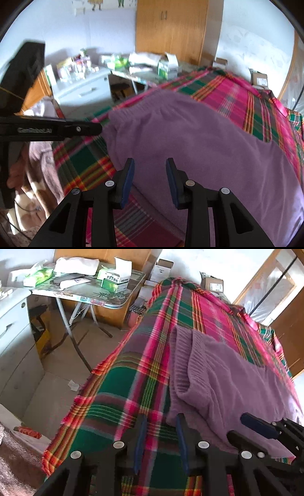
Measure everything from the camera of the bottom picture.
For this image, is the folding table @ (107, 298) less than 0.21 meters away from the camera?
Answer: nope
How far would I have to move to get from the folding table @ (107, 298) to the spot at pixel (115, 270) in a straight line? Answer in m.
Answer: 0.139
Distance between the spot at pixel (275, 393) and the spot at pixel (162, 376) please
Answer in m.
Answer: 0.304
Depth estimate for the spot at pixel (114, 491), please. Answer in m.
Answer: 0.043
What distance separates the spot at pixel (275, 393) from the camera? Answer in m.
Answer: 0.250
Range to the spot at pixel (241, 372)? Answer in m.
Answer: 0.215
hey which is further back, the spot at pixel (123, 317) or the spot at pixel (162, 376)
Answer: spot at pixel (123, 317)
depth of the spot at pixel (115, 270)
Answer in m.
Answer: 0.462
